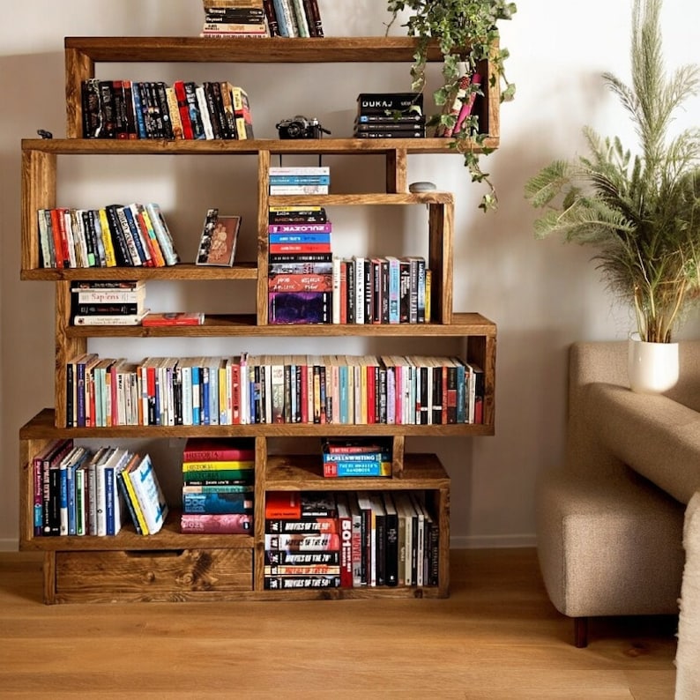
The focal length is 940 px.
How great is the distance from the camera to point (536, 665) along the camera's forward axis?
2510 millimetres

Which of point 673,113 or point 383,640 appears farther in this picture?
point 673,113

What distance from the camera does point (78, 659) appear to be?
253cm

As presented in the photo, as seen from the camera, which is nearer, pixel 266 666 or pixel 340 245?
pixel 266 666

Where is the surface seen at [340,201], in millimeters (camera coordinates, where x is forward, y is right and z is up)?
(2848, -28, 448)

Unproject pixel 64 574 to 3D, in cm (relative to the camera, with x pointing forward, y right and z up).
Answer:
(290, -88, -69)

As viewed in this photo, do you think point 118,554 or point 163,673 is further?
point 118,554

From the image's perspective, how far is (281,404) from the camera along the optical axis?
9.63 feet

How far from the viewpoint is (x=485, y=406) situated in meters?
2.95

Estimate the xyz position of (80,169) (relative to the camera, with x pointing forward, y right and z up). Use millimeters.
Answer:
(3143, -897, 601)

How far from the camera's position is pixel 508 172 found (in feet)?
10.6

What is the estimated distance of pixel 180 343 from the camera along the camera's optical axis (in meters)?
3.24

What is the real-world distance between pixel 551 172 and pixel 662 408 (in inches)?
30.7

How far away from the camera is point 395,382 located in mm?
2939

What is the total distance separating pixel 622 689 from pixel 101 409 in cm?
169

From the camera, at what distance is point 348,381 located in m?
2.93

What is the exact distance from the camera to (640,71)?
9.53ft

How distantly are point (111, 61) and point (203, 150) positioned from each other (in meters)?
0.55

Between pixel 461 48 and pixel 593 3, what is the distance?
64cm

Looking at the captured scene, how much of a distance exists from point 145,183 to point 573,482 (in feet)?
5.53

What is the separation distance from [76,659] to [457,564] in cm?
131
